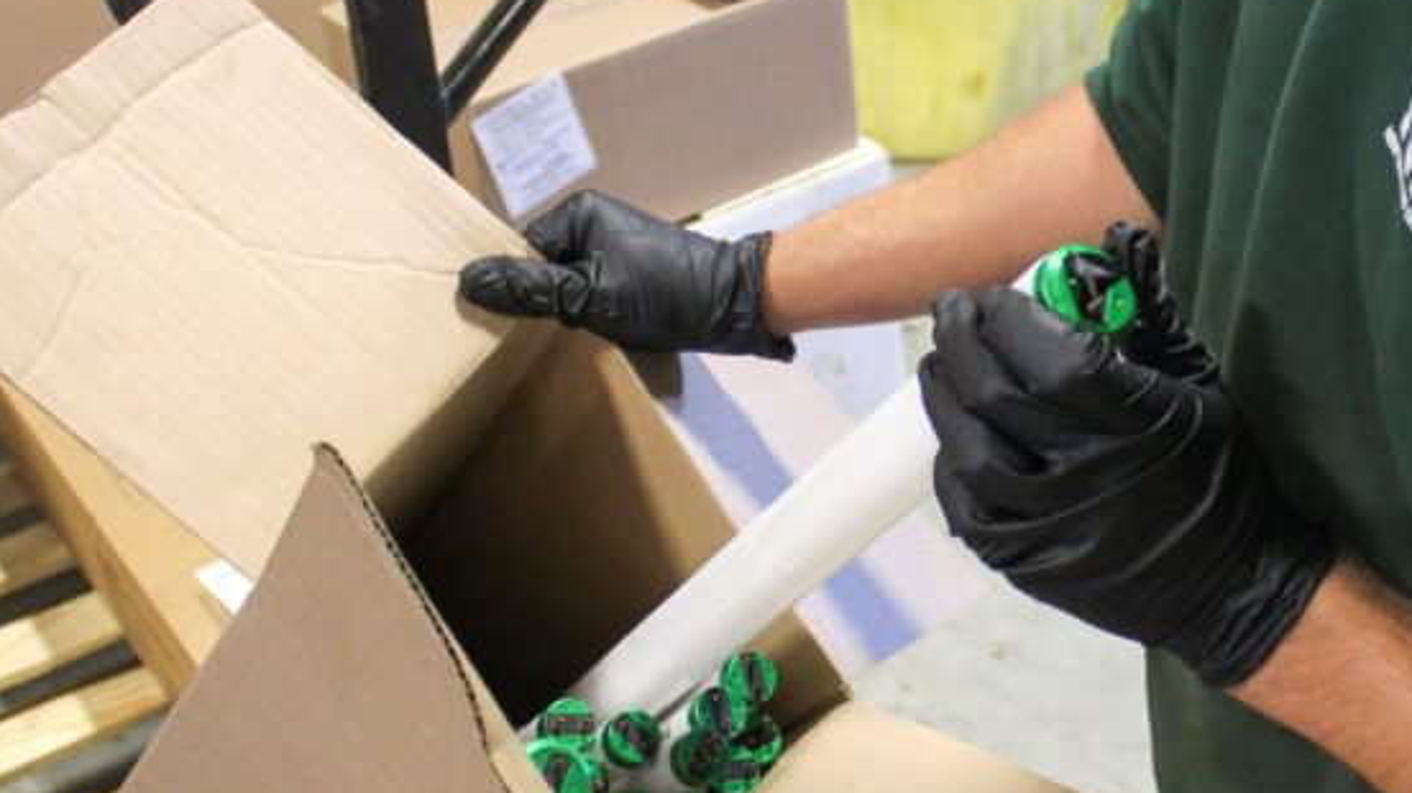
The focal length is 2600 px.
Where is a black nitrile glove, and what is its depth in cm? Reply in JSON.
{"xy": [1113, 487], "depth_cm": 108.8}
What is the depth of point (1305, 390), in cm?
113.4
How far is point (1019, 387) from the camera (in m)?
1.09
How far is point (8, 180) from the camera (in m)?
1.20
